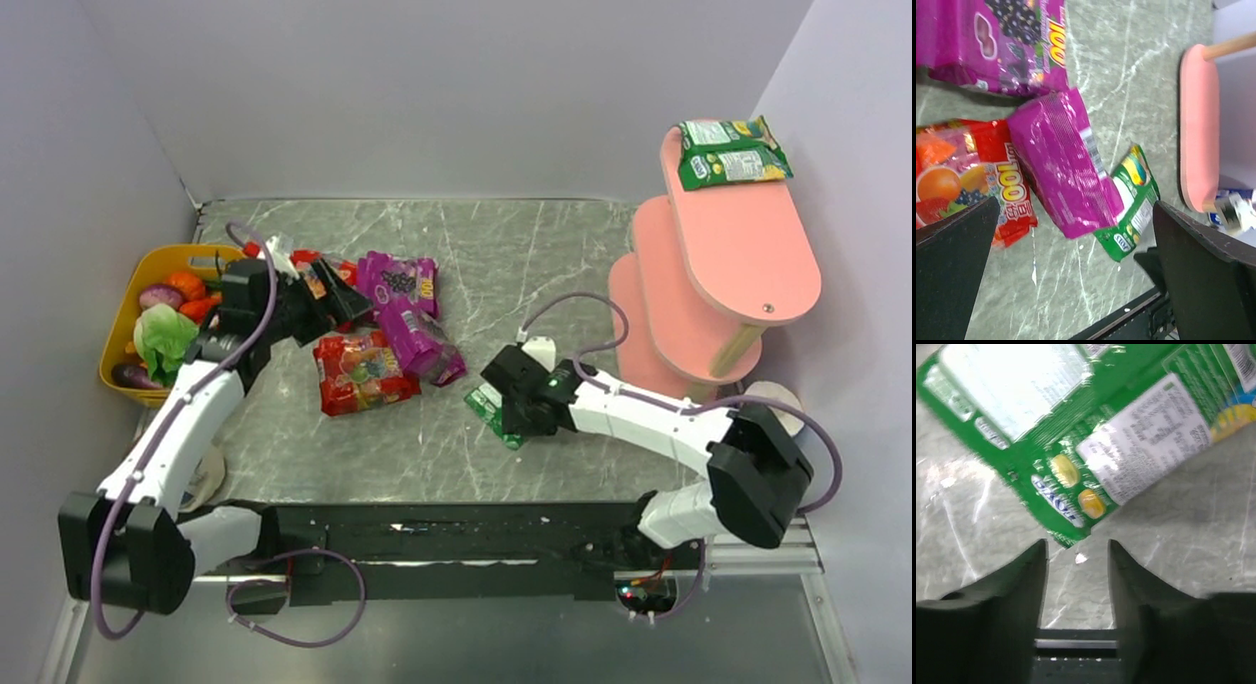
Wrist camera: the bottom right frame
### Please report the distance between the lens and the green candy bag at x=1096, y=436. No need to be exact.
~14 cm

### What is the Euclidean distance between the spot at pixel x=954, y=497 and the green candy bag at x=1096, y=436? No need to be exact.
~11 cm

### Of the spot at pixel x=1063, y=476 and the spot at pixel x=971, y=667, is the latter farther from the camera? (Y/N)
N

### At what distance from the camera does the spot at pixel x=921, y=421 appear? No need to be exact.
~17 cm

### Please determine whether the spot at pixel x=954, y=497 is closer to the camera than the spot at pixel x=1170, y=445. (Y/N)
N

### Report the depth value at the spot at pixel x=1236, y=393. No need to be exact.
~13 cm

